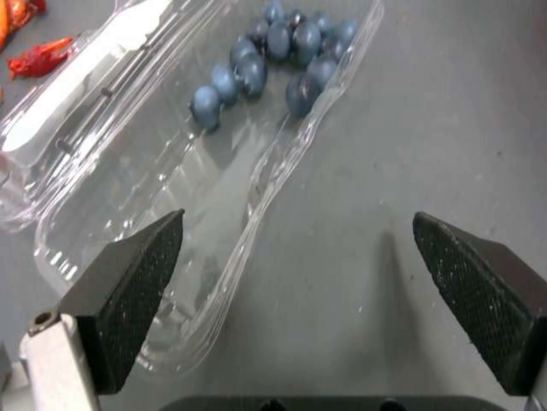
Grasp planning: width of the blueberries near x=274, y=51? Around 1.6 cm
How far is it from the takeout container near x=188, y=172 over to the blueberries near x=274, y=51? Around 8.6 cm
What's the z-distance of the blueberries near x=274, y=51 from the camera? Around 19.0 cm
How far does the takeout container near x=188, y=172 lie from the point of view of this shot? Around 16.8 cm
